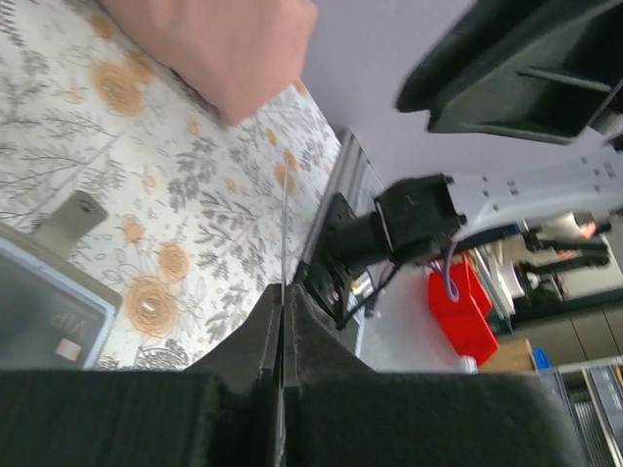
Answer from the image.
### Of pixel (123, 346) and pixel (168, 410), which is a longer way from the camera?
pixel (123, 346)

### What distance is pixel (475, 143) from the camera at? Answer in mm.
743

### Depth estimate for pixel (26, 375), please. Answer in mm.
32

